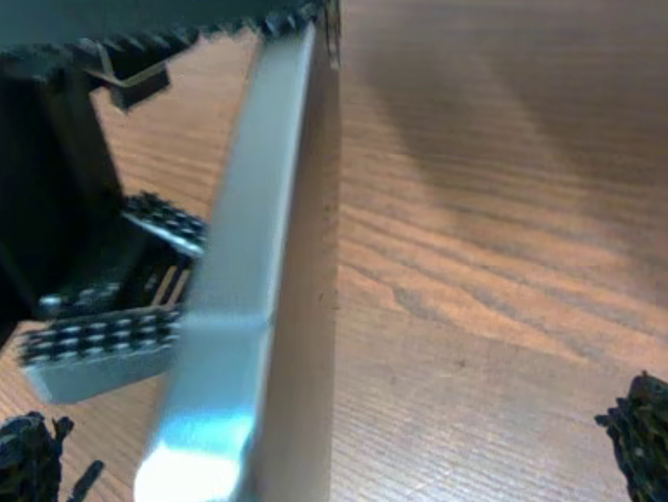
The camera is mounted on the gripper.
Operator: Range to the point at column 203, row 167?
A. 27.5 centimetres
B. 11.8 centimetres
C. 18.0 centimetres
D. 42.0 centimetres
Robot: D. 42.0 centimetres
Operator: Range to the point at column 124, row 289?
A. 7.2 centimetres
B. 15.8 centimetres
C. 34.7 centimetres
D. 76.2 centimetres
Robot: B. 15.8 centimetres
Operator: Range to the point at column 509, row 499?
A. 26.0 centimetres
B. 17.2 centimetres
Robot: A. 26.0 centimetres
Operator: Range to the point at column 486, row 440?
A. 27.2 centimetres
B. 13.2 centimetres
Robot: A. 27.2 centimetres
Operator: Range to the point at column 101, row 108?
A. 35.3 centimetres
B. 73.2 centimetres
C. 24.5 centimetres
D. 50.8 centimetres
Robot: D. 50.8 centimetres
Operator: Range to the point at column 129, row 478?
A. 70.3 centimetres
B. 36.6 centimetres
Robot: B. 36.6 centimetres
